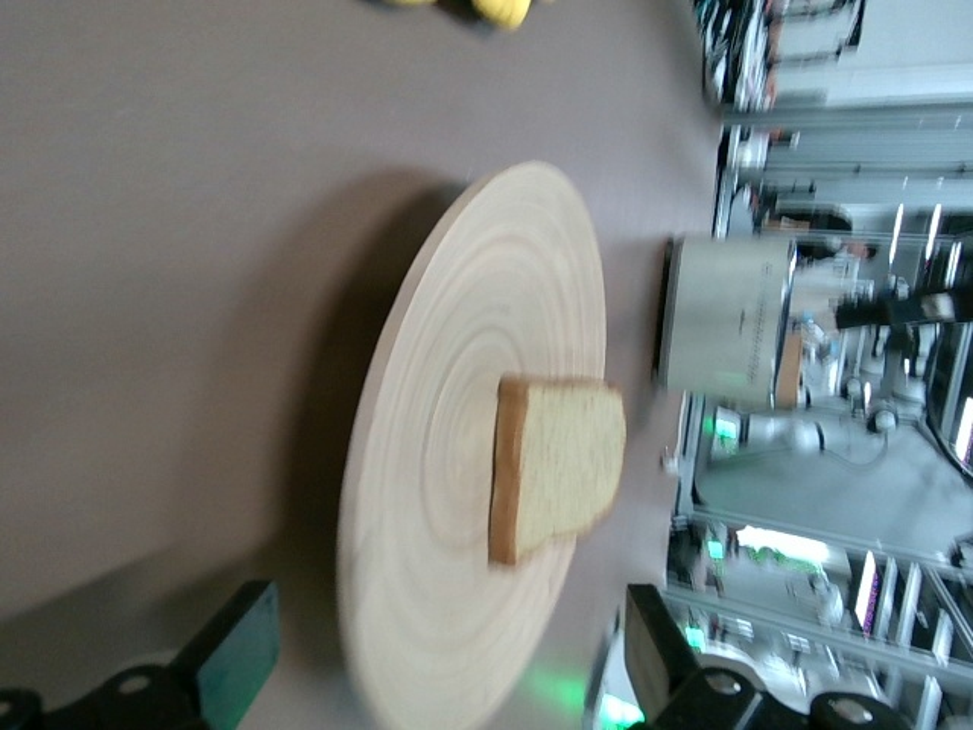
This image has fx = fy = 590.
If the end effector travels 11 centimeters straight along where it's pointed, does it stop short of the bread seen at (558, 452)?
Yes

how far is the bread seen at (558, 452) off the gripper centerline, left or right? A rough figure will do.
Close to 5 centimeters right.

